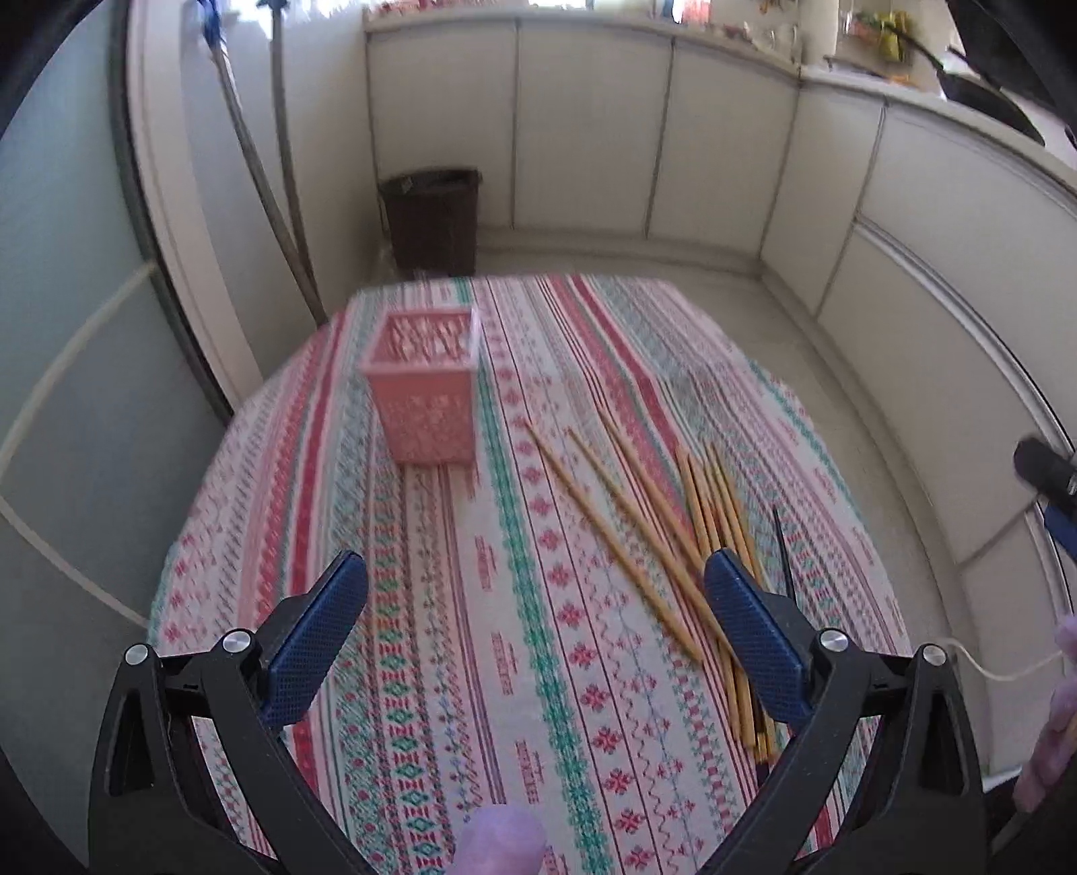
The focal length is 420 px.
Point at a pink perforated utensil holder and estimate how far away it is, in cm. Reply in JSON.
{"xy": [439, 399], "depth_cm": 27.0}
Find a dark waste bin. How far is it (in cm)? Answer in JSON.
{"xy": [431, 208], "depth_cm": 80.6}
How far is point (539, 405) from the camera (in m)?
0.371
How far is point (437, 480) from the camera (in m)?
0.313
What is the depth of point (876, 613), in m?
0.232
